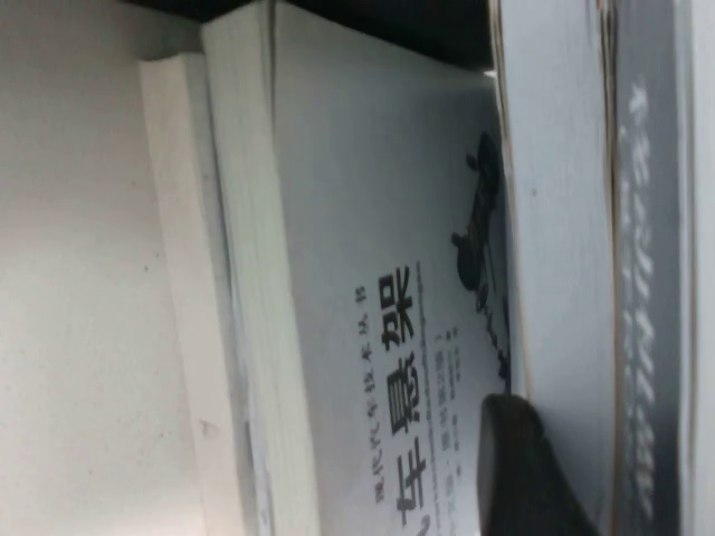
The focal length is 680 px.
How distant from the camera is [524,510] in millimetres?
77

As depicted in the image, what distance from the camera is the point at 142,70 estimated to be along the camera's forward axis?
168mm

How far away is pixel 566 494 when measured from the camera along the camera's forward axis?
80mm

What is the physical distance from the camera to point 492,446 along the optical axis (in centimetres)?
9.4

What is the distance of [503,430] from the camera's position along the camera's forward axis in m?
0.097

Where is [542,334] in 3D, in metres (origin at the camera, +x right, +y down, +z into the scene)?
(0.030, 0.008, 0.107)

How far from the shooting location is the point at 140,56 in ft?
0.552

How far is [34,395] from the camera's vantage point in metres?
0.146

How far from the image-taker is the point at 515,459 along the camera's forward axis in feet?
0.290

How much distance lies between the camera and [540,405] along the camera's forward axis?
0.108 meters
